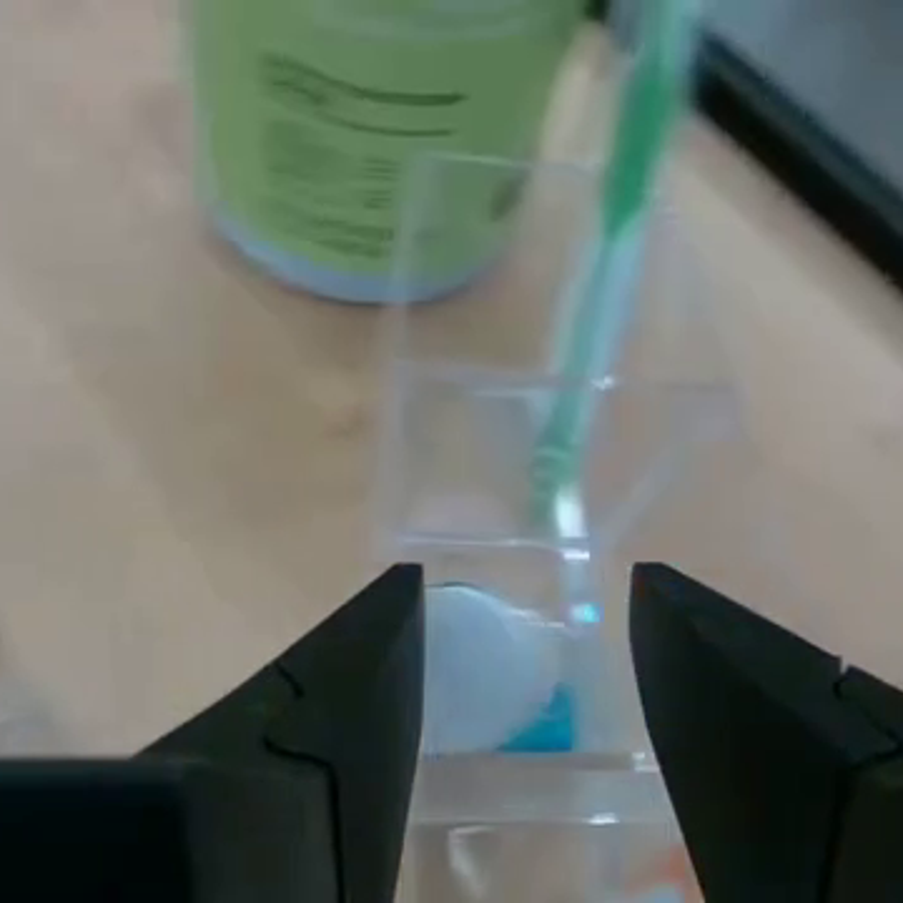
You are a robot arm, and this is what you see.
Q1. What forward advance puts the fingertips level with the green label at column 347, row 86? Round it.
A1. 0.10 m.

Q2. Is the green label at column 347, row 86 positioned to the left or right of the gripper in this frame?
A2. Left.

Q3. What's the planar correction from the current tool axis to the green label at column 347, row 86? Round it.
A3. 0.03 m to the left, 0.07 m up.

